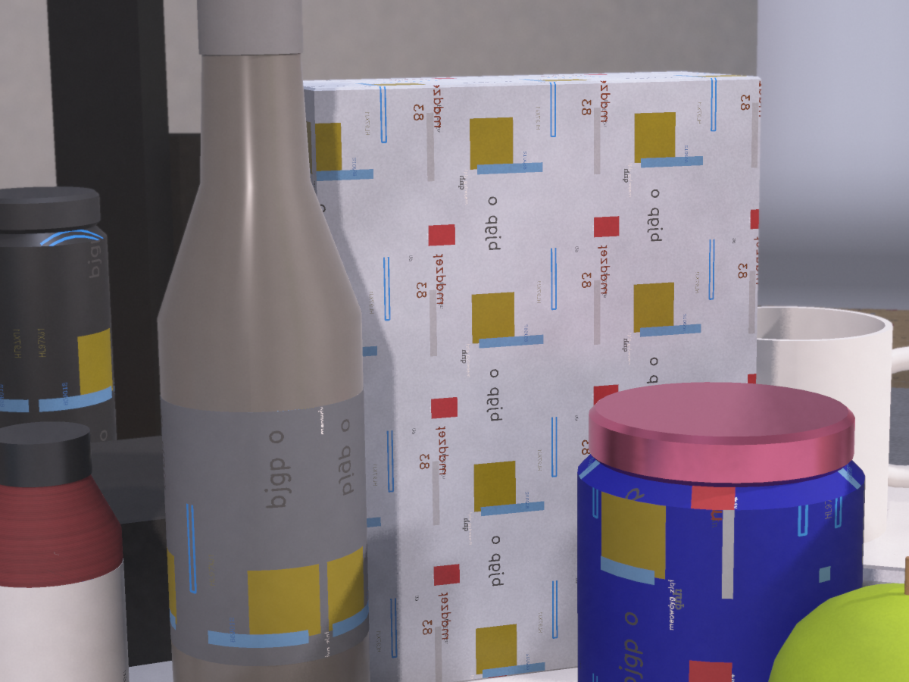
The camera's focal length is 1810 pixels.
Prompt: Between the jar at 711,528 and the box at 522,323, how much farther out is the latter? Tell me briefly.
Response: 3.5 inches.

Prompt: Between point 814,586 and point 582,52, how much farther out is the latter? Tell me briefly.
Response: 173.8 inches.

Prompt: Between point 693,459 and point 434,493, how much farther out is the latter? Tell me briefly.
Response: 3.5 inches.

Prompt: Between point 51,537 and point 695,371, how much farther out is the latter? Tell me briefly.
Response: 3.6 inches.

Prompt: From the camera, how far is point 524,402? Answer in a sentence.
Response: It's roughly 23.9 inches from the lens.

